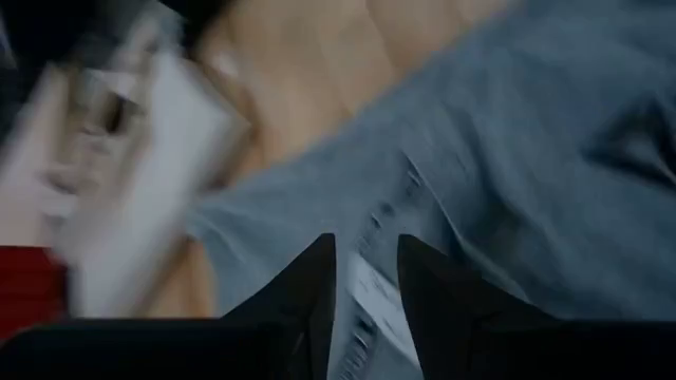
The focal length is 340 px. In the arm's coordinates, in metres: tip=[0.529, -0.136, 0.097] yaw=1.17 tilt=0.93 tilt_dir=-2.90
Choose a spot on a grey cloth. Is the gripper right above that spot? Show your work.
Grey cloth: pixel (505, 162)
Going straight down, the gripper lands at: (465, 274)
Gap right in the image ≈ 0.028 m
Gap up in the image ≈ 0.053 m
Image right, in the arm's axes = (cos(yaw), sin(yaw)) = (cos(1.17), sin(1.17)) = (0.390, 0.921)
Image up, in the arm's axes = (-sin(yaw), cos(yaw)) = (-0.921, 0.390)
Move = gap right · image right + gap up · image up = 0.028 · (0.390, 0.921) + 0.053 · (-0.921, 0.390) = (-0.038, 0.046) m
New position = tip + move = (0.529, -0.136) + (-0.038, 0.046) = (0.491, -0.090) m
Length of the move = √((-0.038)² + 0.046²) = 0.060 m
Lined up (within 0.02 m)? 0.060 ≥ 0.02, so no
